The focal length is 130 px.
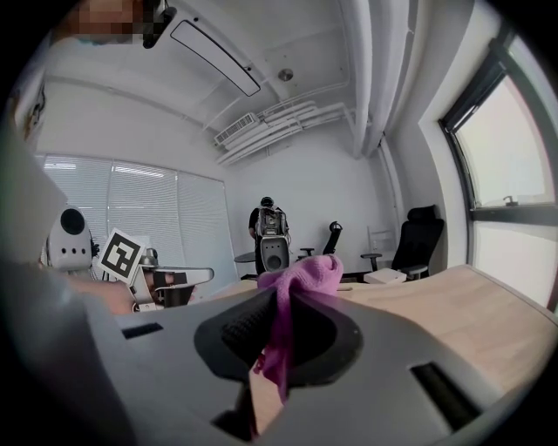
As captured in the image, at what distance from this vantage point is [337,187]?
2.10 m

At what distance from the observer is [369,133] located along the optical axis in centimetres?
144.8

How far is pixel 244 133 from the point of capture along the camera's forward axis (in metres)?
2.14

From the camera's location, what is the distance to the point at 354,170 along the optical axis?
6.435 feet

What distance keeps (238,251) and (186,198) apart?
63.17 inches

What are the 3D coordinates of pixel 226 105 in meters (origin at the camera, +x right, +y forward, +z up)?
(-1.054, 1.921, 2.260)

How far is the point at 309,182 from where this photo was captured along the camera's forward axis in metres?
2.32

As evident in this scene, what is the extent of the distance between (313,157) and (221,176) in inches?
81.91

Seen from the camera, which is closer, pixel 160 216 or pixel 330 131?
pixel 160 216

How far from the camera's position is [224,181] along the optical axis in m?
2.90

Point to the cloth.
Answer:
(304, 277)

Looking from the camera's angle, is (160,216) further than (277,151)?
No

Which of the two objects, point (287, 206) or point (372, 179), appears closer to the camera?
point (372, 179)

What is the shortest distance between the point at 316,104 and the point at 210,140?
2.43m

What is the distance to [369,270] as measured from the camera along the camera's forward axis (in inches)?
74.17

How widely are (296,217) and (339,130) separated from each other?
1.84 m

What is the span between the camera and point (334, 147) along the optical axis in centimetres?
208.6

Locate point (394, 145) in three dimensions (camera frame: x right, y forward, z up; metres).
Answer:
(1.553, 1.314, 1.078)
